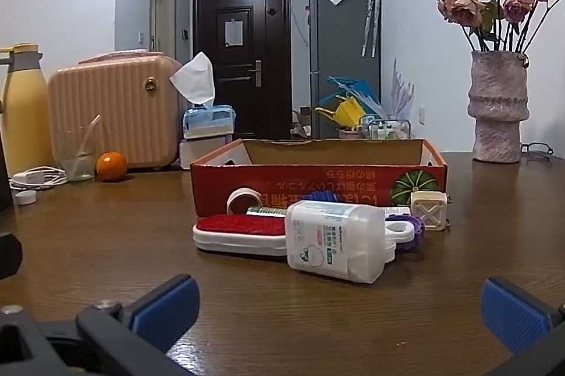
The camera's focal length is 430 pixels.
- Raising the minimum range of a depth filter until one of the white tape roll or the yellow flask is dropped, which goes first?
= the white tape roll
- Suppose someone exchanges the positions of the small cream cube at (428, 210) and the white tape roll; where would the small cream cube at (428, 210) sit relative to the white tape roll in the photo, right or left?
= left
- If the yellow flask were moved to exactly where the small cream cube at (428, 210) is, would it look bigger in the photo?
= yes
- If this photo were printed on thin paper and held up to a light, would the white tape roll look to the right or left of the yellow flask when seen from the front?
= right
- If the gripper ignored the item closer to the image's top edge, which of the yellow flask or the white tape roll would it pick?
= the white tape roll
- Would the claim 'the small cream cube at (428, 210) sits to the left of the yellow flask from the camera's view' be accurate?
= no
